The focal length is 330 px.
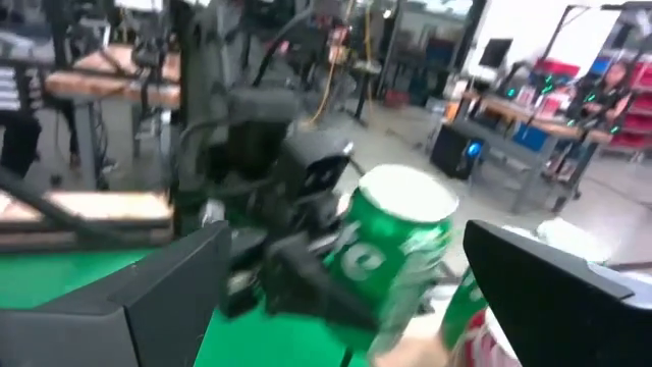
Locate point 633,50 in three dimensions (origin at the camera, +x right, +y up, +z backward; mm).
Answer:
(3054, 1284, -3229)

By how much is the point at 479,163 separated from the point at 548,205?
73.9 centimetres

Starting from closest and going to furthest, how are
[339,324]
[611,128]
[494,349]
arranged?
[494,349] → [339,324] → [611,128]

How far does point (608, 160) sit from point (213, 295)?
6.379m

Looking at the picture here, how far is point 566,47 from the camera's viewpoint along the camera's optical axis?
342.8cm

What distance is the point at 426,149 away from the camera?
396.7 centimetres

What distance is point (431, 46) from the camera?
4.736 metres

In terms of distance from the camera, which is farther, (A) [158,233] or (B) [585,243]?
(A) [158,233]

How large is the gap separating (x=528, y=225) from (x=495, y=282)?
10.291ft

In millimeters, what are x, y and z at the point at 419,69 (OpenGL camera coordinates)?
(1417, 1646, -4882)

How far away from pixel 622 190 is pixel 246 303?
16.537 ft

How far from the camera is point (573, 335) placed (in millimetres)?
67

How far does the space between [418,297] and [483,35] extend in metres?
4.795

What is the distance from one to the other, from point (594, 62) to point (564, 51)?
0.976ft

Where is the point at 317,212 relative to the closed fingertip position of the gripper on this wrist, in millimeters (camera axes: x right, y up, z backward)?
(-15, -6, -150)

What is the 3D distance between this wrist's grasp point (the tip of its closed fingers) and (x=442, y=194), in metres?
0.109

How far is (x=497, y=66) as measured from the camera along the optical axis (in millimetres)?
3680

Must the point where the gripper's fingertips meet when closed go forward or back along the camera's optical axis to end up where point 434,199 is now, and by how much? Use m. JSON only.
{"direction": "forward", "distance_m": 0.084}

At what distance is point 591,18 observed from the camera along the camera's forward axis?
3.281 meters

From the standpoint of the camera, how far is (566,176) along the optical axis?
3.060 metres

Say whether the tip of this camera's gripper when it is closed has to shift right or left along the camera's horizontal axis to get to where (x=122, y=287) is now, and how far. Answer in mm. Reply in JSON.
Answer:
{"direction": "left", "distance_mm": 50}

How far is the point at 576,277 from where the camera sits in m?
0.067

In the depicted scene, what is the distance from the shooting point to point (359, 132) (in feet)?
13.498

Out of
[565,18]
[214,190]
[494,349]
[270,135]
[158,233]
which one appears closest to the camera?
[494,349]

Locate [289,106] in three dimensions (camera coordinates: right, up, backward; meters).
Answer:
(-0.030, 0.065, -0.291)

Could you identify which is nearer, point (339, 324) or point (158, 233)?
point (339, 324)
